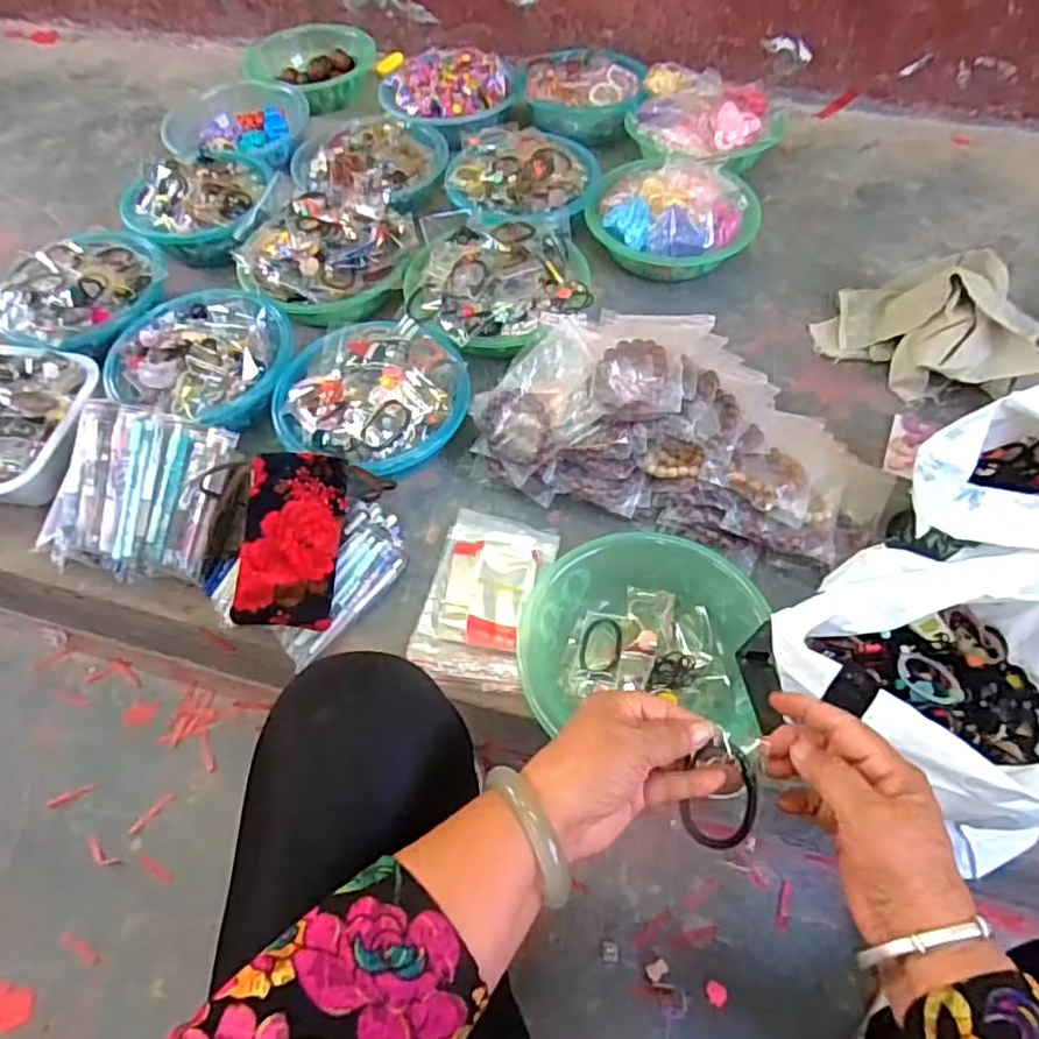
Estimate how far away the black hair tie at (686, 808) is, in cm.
41.2
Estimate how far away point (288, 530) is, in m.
0.68
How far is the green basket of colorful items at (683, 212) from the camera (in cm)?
98.8
